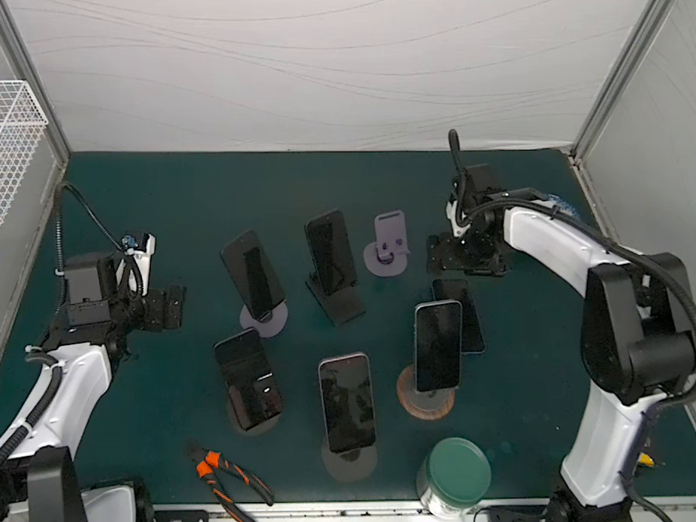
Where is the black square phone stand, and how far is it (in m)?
(341, 300), 0.993 m
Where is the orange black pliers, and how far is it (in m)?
(210, 463), 0.810 m
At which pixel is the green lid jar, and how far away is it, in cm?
(455, 471), 71.4 cm
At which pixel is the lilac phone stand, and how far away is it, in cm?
(387, 256), 100.7 cm
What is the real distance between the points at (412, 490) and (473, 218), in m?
0.41
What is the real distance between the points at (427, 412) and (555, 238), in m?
0.38
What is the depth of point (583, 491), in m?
0.64
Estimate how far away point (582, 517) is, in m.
0.65
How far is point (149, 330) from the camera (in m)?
0.80
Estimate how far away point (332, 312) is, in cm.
98.2
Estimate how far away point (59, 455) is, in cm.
43.3
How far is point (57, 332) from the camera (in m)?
0.64
